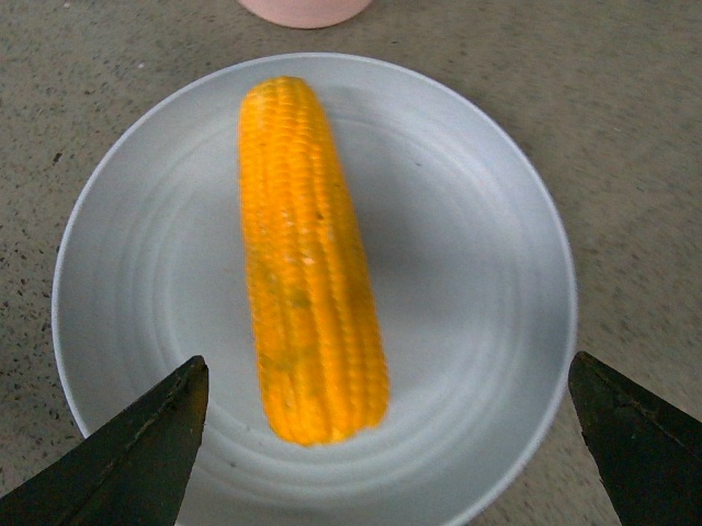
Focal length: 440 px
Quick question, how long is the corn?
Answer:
15cm
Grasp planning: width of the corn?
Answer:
5cm
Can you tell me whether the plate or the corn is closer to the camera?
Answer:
the corn
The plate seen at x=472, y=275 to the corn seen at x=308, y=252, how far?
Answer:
9cm
